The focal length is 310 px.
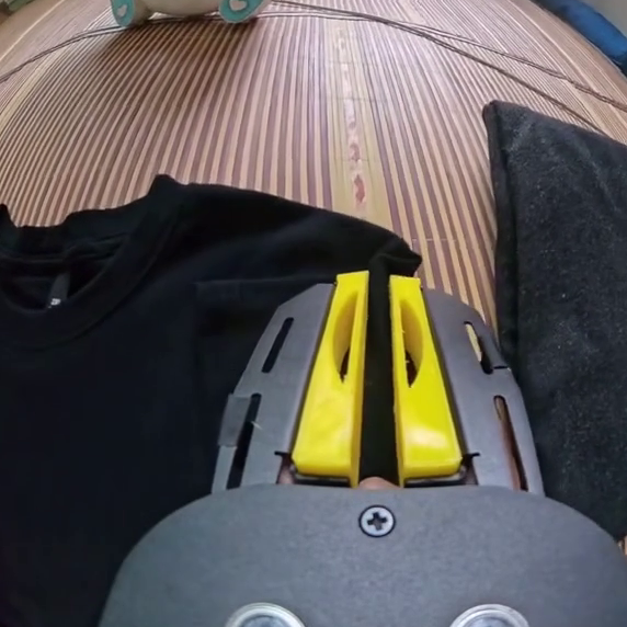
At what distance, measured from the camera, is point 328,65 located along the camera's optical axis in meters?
0.270

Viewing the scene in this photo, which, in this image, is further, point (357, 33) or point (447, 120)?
point (357, 33)

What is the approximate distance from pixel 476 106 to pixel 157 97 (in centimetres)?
34.3

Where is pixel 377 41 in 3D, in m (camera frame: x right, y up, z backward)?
(0.062, 0.351, -0.296)

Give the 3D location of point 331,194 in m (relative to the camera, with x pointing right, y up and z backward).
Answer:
(0.011, 0.087, -0.217)

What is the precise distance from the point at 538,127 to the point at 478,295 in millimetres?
153

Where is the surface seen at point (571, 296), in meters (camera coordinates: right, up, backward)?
(0.167, 0.008, -0.152)

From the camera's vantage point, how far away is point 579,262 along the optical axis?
0.520 ft

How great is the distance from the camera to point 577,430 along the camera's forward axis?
0.125 m

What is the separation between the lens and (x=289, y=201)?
0.199 metres

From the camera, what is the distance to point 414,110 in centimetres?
25.0

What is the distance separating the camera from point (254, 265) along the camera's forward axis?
19.3 centimetres

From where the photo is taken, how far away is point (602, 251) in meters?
0.163

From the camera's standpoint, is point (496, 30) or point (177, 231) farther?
point (496, 30)

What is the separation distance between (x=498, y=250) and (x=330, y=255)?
0.375ft

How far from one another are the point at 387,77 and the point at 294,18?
19.8 centimetres

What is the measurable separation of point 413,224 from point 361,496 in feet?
0.655

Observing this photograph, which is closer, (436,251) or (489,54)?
(436,251)

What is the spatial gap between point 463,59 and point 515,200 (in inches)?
12.39

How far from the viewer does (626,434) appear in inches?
4.82

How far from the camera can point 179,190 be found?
0.634ft

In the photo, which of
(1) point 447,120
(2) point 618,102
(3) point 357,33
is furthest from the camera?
(2) point 618,102

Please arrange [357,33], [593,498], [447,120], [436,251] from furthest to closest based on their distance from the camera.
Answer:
[357,33] > [447,120] > [436,251] > [593,498]
